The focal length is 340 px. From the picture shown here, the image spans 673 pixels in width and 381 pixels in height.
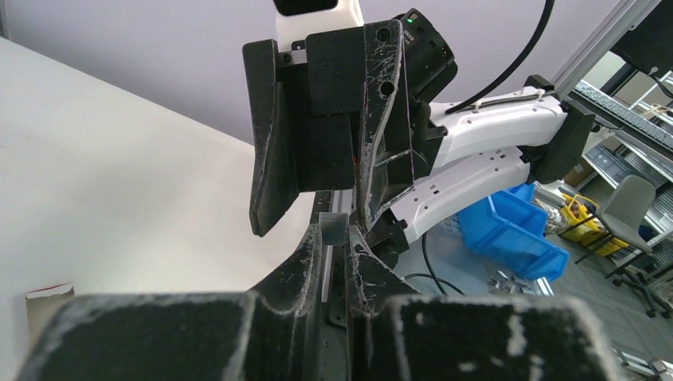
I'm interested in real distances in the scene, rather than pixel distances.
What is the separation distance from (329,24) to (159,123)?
0.531 meters

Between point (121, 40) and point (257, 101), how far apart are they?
0.644 metres

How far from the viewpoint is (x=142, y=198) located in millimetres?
498

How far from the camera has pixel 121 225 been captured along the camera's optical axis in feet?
1.482

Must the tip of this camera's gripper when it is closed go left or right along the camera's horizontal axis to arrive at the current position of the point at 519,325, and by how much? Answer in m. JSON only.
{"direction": "right", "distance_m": 0.019}

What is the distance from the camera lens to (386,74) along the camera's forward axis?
189 millimetres

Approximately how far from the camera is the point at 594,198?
3946 mm

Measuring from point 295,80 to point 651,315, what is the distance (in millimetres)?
4398

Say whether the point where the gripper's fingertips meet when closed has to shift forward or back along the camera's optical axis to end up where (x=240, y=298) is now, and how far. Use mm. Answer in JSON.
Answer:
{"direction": "back", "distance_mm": 115}

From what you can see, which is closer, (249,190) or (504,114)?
(504,114)

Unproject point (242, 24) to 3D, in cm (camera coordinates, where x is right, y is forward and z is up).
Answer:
(-18.2, 63.8, 31.8)

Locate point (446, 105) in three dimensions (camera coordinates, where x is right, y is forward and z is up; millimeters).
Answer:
(122, 389, 101)

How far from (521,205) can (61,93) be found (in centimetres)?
100.8

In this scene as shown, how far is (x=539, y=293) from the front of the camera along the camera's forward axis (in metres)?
0.792

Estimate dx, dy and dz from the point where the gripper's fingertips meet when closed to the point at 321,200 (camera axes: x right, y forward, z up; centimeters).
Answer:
(-3.5, 54.1, 0.3)

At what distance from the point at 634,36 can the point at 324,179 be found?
0.868 metres

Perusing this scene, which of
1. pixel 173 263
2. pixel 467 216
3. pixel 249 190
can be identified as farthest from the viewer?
pixel 467 216

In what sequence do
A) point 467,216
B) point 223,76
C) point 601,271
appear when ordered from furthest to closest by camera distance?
point 601,271, point 467,216, point 223,76

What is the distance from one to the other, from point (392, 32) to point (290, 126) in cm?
8.3

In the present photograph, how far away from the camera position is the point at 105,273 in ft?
1.305

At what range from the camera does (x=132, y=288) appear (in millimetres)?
400

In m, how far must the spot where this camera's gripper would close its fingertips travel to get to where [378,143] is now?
0.054

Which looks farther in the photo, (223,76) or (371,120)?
(223,76)

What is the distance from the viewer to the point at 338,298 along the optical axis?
0.517 meters

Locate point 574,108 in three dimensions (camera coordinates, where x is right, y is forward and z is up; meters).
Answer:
(0.276, 0.397, 0.100)

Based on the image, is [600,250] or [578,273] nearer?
[578,273]

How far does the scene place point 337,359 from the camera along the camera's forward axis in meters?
0.448
